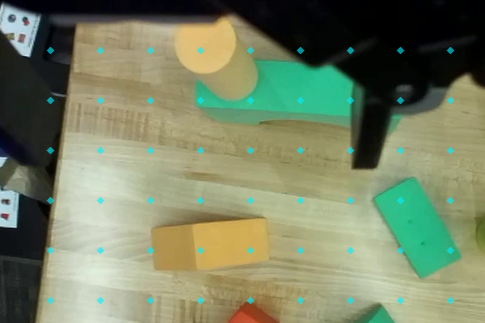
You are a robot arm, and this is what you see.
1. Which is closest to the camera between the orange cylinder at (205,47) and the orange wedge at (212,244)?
orange cylinder
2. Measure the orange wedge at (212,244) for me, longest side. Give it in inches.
3.9
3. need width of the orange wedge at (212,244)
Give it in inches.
1.5
